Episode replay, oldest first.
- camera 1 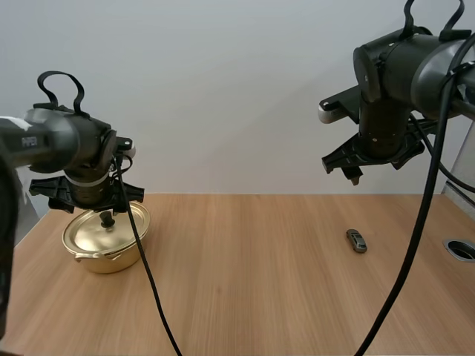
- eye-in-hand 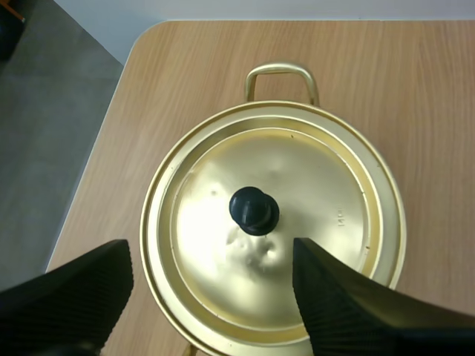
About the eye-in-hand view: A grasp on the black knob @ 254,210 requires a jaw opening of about 0.032 meters.
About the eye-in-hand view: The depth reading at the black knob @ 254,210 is 0.161 meters.
